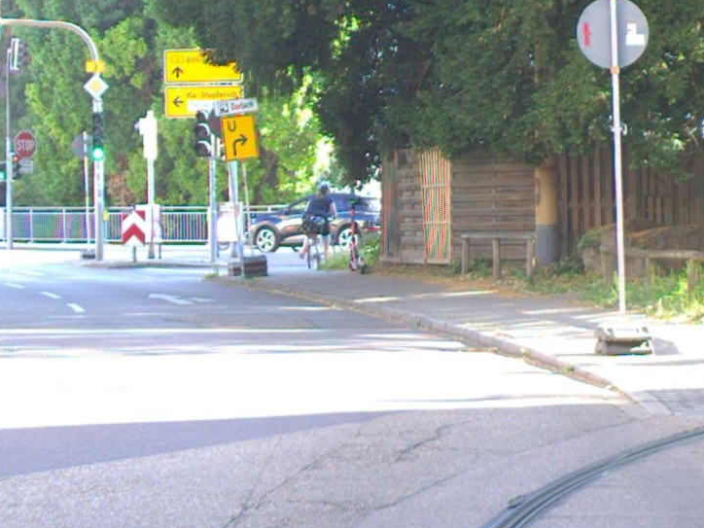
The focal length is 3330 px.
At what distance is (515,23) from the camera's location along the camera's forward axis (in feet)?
146

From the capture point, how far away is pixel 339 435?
20051mm

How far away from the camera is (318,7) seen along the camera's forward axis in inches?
1891

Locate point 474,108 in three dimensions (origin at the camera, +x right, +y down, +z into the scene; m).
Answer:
(1.67, -2.11, 45.53)

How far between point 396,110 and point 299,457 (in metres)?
36.7

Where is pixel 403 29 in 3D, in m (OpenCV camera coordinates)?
(0.78, -3.54, 50.62)

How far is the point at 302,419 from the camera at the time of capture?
21688 millimetres

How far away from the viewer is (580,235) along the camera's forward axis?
4707 cm

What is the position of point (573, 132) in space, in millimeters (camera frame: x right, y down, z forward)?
(2911, -1708, 43705)

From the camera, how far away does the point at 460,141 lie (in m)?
48.9

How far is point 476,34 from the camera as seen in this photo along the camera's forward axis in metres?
46.5

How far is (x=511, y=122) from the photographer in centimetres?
4437

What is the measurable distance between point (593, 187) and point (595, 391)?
23.4m

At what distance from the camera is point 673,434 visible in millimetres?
20512
